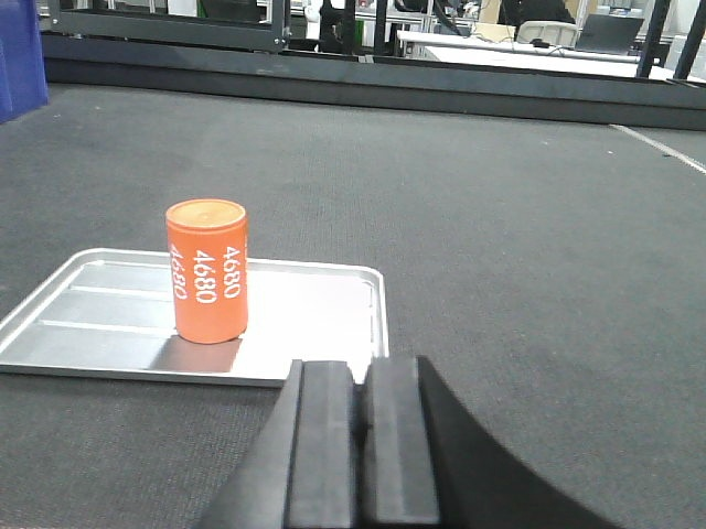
Which direction, right or left, would a camera pan that heads away from the orange capacitor? Return JSON. -> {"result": "right"}
If the orange capacitor were slid straight up to the top edge of the photo, would it still be in the right half? Return JSON. -> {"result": "no"}
